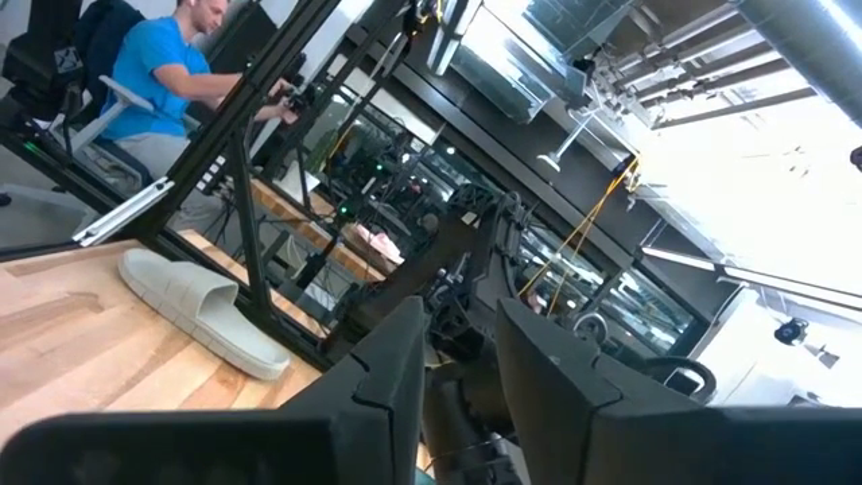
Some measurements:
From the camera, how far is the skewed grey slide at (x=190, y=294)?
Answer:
Around 555 millimetres.
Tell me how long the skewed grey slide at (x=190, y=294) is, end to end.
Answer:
Around 263 millimetres.
